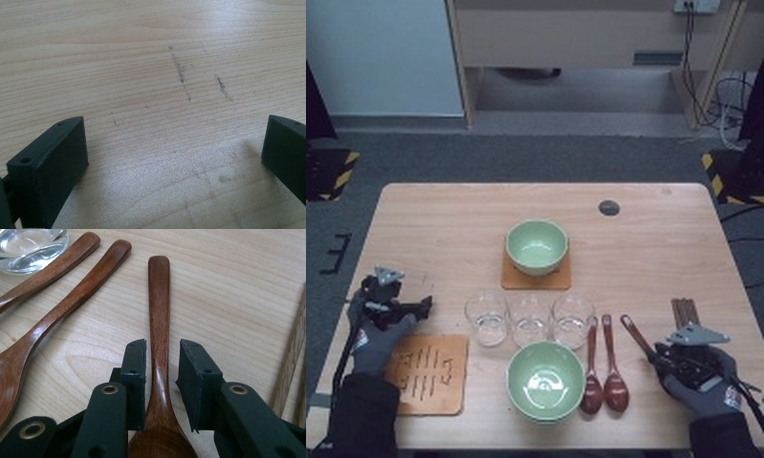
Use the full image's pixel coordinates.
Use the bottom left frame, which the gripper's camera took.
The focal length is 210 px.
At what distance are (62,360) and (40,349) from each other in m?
0.017

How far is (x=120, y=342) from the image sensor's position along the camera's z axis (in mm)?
128

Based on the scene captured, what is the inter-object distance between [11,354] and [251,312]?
0.489ft

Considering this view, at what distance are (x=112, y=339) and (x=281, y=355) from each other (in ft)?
0.337

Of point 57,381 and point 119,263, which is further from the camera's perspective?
point 119,263

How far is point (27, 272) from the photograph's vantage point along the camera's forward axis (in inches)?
5.97

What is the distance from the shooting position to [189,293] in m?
0.147

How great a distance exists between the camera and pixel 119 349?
12.6 cm

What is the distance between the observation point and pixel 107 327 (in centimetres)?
13.3

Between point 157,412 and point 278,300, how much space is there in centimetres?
11.9

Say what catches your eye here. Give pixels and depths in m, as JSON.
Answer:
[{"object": "brown wooden spoon", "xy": [159, 300], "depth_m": 0.120}]

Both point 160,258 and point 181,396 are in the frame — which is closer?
point 181,396

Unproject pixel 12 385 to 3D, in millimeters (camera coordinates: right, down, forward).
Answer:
(-73, 22, 105)

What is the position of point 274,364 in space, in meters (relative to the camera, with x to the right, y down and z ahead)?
(0.071, 0.013, 0.124)

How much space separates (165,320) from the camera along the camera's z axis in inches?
4.34

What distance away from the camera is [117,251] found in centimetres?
15.6

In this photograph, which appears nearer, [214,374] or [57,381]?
[214,374]

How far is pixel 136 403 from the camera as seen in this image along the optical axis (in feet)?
0.229
